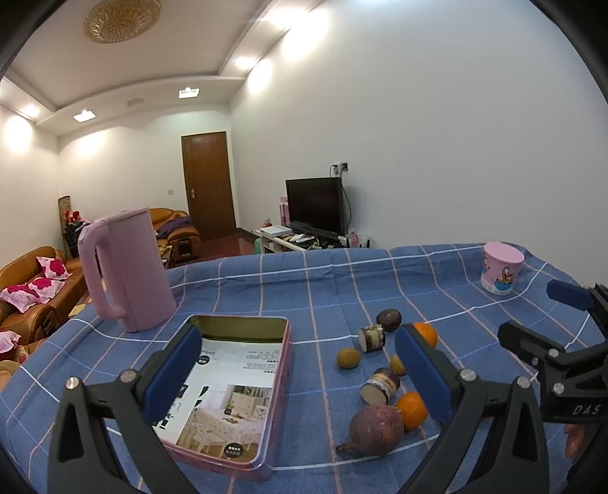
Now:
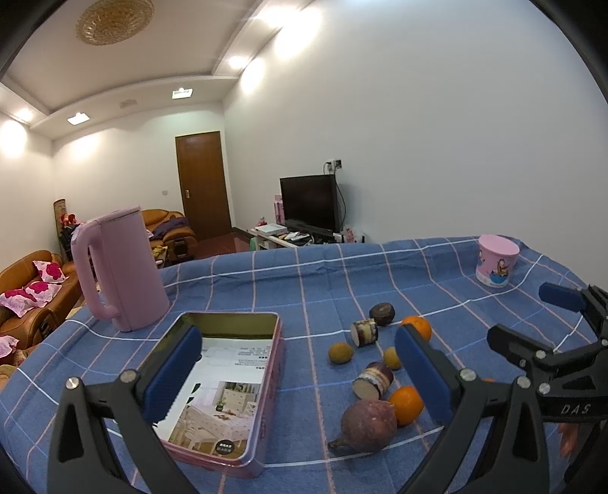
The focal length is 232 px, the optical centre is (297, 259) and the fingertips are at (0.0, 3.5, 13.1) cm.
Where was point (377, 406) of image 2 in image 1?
[385, 411]
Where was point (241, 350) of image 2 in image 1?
[250, 354]
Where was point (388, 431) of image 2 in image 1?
[396, 436]
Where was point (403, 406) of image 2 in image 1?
[410, 411]
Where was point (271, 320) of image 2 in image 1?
[279, 325]
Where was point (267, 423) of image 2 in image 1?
[277, 427]
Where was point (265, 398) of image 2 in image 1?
[275, 403]
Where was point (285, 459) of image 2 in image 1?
[294, 462]
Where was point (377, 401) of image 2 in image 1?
[385, 406]
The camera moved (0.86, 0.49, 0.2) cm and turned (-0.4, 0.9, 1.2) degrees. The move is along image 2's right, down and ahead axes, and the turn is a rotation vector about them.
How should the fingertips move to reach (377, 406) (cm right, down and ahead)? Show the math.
Match in image 1: (385, 411)
Lens distortion: too large to triangulate
Depth ≈ 15.0 cm
Right of the camera ≈ 6.4 cm
Down from the camera ≈ 11.6 cm
Offset = (right, down, depth) - fingertips = (6.4, 11.6, 15.0) - (0.0, 3.5, 13.1) = (6.4, 8.1, 1.9) cm
Is that point where the fingertips would close? no
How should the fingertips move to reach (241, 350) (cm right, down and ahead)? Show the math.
Match in image 1: (250, 354)
Lens distortion: small
Without the rotation = (250, 354) rotated by (0.4, -0.9, -1.2) degrees = (248, 353)
Parallax in x = 248 - 241 = 7 px, too small to triangulate
Depth ≈ 29.1 cm
Right of the camera ≈ -7.5 cm
Down from the camera ≈ 12.3 cm
Offset = (right, down, depth) - fingertips = (-7.5, 12.3, 29.1) - (0.0, 3.5, 13.1) = (-7.5, 8.8, 16.0) cm
Is that point where the fingertips would close? no
